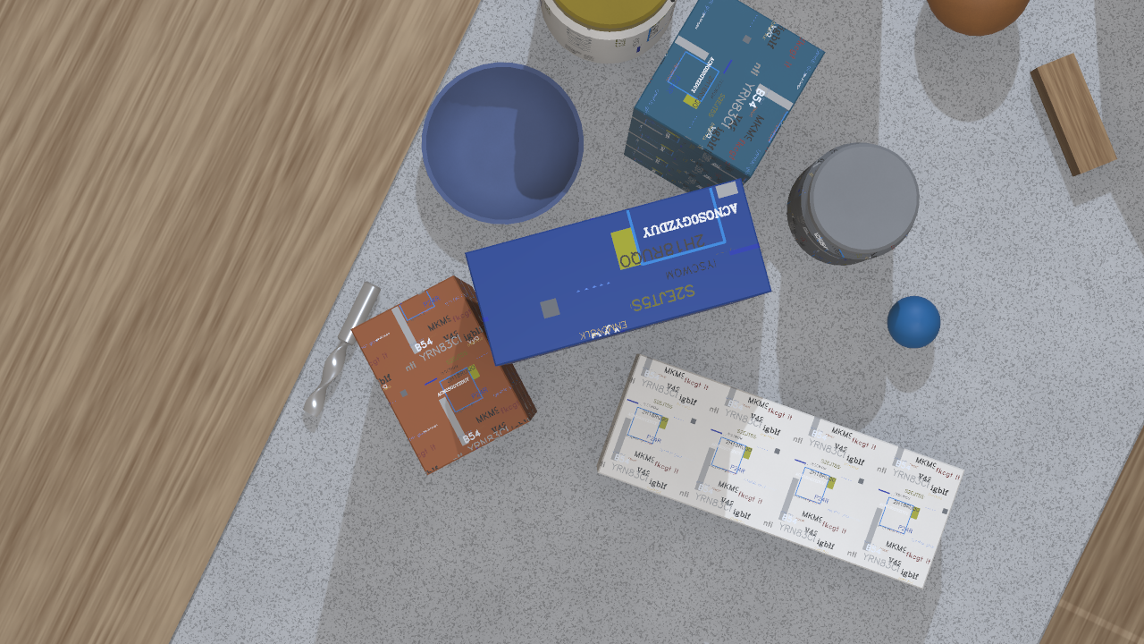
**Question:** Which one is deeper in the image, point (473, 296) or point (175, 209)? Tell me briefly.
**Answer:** Point (175, 209) is the farther one.

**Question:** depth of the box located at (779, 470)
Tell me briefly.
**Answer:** About 1033 mm from the camera.

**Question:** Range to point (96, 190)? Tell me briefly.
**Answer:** Estimated at 1831 mm.

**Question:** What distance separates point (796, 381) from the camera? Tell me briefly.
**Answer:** I'd estimate 1102 mm.

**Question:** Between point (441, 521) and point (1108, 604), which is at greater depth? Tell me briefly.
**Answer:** Point (1108, 604), by depth.

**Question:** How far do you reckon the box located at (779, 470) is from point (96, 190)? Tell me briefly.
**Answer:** Around 1046 mm.

